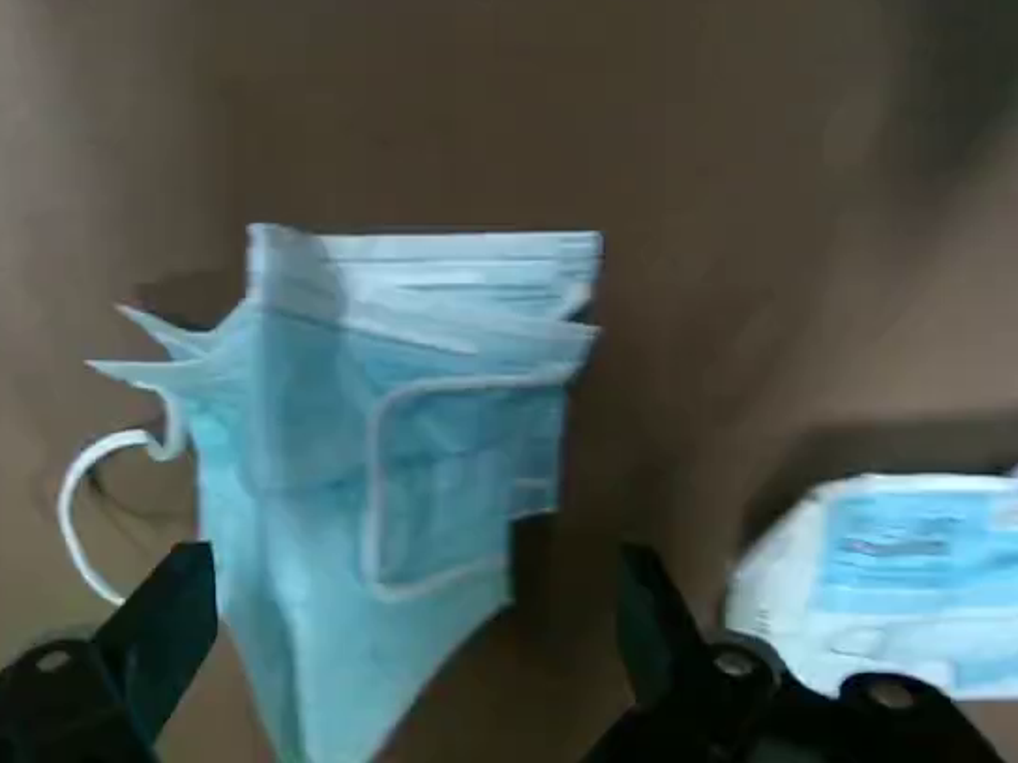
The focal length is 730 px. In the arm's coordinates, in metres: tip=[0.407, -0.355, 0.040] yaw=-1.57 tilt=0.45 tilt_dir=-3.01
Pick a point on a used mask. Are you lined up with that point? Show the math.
Used mask: at (390, 426)
Spot straight below the gripper: (419, 461)
Error right in the image ≈ -0.007 m
Error up in the image ≈ 0.010 m
Image right, in the arm's axes = (cos(yaw), sin(yaw)) = (cos(-1.57), sin(-1.57)) = (0.001, -1.000)
Image up, in the arm's axes = (-sin(yaw), cos(yaw)) = (1.000, 0.001)
Move = error right · image right + error up · image up = -0.007 · (0.001, -1.000) + 0.010 · (1.000, 0.001) = (0.010, 0.007) m
Target = tip + move = (0.407, -0.355) + (0.010, 0.007) = (0.417, -0.348) m
Length of the move = √(0.010² + 0.007²) = 0.012 m
Lined up (within 0.02 m)? 0.012 < 0.02, so yes
